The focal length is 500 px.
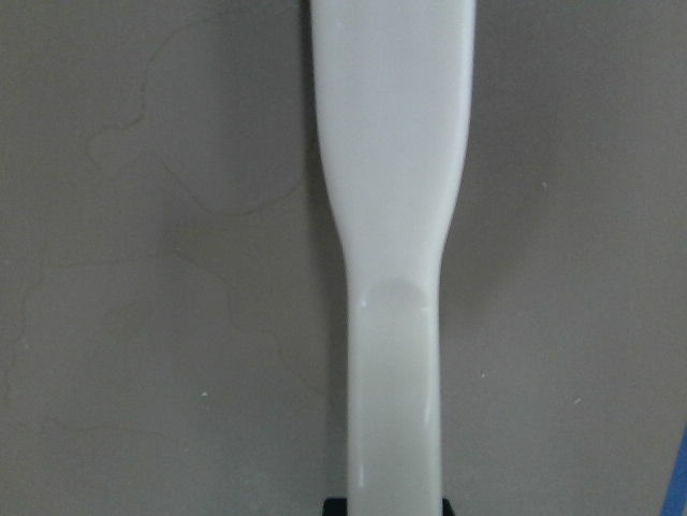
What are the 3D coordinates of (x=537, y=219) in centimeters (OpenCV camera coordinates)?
(7.1, -1.4, 18.4)

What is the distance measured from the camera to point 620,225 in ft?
0.608

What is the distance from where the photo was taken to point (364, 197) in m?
0.139

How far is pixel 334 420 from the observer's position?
20.4 centimetres

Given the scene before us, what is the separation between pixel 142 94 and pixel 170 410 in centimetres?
12.2

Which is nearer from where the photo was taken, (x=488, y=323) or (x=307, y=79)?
(x=307, y=79)

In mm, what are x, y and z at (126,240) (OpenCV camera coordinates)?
(-81, -6, 184)

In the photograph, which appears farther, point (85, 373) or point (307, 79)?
point (85, 373)

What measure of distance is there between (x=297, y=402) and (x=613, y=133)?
15.6 cm

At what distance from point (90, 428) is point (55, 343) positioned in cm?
3.9

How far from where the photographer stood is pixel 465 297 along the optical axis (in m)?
0.191

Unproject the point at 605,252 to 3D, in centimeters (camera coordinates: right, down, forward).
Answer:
(9.9, -0.2, 18.8)

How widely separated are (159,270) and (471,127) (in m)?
0.126

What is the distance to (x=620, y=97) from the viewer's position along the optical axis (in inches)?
6.85

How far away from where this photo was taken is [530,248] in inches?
7.36

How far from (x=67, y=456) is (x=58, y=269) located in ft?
0.265

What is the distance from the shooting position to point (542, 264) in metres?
0.189

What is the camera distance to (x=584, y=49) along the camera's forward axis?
0.558 ft

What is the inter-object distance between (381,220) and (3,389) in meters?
0.170

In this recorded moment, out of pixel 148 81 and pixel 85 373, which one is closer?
pixel 148 81

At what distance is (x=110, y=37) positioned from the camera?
0.166 meters
